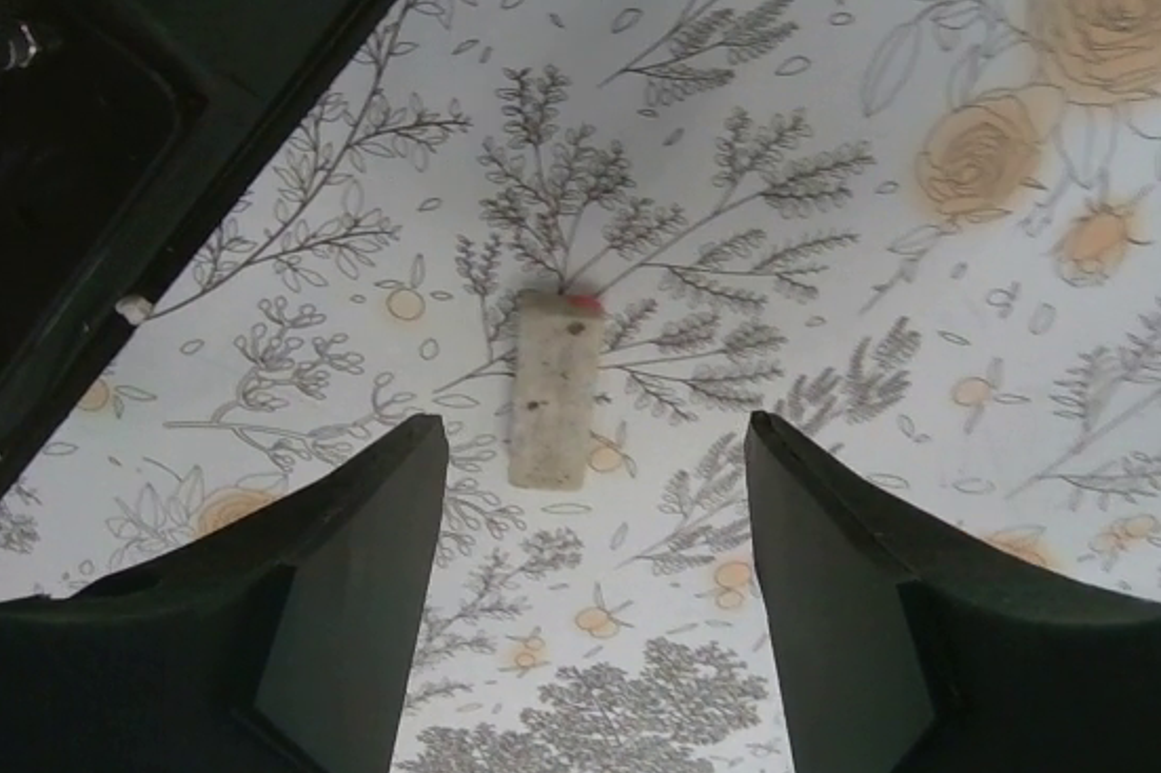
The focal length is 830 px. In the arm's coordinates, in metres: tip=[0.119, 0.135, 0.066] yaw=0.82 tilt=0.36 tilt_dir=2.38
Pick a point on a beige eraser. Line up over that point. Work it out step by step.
Beige eraser: at (553, 388)
Where the gripper would land: (595, 276)
Gap right in the image ≈ -0.010 m
Gap up in the image ≈ -0.024 m
Image right, in the arm's axes = (cos(yaw), sin(yaw)) = (cos(0.82), sin(0.82)) = (0.682, 0.731)
Image up, in the arm's axes = (-sin(yaw), cos(yaw)) = (-0.731, 0.682)
Move = gap right × image right + gap up × image up = -0.010 × (0.682, 0.731) + (-0.024) × (-0.731, 0.682) = (0.011, -0.024) m
Target = tip + move = (0.119, 0.135) + (0.011, -0.024) = (0.130, 0.111) m
Length of the move = √(0.011² + (-0.024)²) = 0.026 m
Already lined up (within 0.02 m)? 0.026 ≥ 0.02, so no
